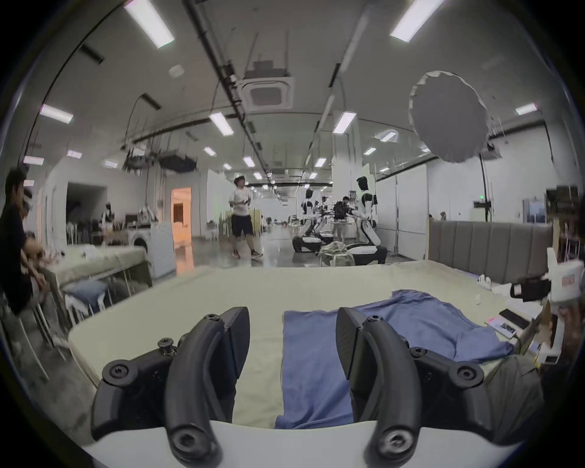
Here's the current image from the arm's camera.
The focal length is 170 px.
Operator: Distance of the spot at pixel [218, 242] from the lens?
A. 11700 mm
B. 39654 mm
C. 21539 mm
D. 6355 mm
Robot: D
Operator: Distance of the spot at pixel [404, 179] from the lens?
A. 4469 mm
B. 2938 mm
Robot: B
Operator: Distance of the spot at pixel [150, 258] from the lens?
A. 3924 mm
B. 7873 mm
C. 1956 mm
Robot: C
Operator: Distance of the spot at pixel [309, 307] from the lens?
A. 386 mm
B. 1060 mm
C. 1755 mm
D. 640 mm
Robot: D
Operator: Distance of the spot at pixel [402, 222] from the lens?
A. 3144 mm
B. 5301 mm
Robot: A
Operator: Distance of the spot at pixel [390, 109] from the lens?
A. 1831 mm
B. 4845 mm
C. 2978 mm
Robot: B
